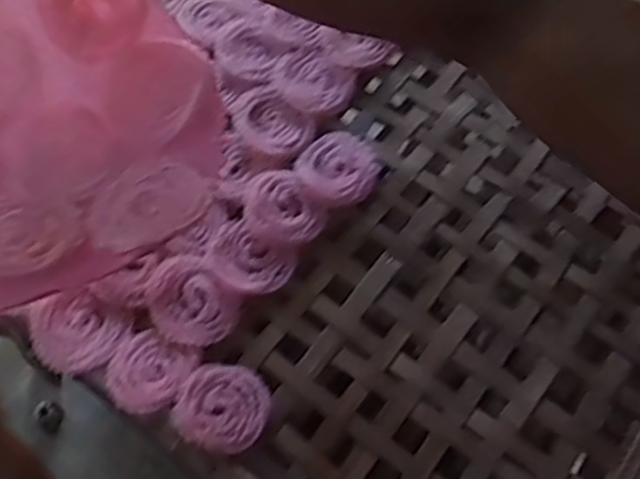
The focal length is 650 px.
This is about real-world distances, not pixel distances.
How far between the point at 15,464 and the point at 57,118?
23.6 cm

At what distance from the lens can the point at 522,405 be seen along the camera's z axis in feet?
1.738

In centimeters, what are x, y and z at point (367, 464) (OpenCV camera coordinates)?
(3.8, 17.8, 51.1)

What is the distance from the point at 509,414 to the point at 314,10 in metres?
0.351

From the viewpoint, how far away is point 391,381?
1.755ft

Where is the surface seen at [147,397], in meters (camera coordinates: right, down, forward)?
(-0.136, 0.124, 0.510)

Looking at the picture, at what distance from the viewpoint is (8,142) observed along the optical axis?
0.443 meters

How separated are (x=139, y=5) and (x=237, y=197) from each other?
195 mm

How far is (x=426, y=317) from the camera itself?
21.88 inches

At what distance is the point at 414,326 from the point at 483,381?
0.071 metres

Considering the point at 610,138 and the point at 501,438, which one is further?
the point at 501,438

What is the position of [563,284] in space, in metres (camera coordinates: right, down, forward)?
(0.210, 0.039, 0.559)

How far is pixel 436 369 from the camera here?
0.539 metres

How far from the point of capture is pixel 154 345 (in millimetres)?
536

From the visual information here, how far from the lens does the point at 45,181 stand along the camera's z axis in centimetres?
43.0

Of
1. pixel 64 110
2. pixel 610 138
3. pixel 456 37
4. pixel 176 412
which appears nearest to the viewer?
pixel 610 138

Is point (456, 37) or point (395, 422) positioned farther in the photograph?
point (395, 422)

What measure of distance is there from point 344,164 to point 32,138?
0.274 meters

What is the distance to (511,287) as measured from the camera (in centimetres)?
56.1

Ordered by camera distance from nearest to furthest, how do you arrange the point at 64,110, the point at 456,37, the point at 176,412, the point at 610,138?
the point at 610,138, the point at 456,37, the point at 64,110, the point at 176,412

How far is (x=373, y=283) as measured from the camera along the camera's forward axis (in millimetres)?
568

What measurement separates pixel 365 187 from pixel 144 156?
22.3 centimetres

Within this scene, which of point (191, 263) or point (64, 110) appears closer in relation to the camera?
point (64, 110)
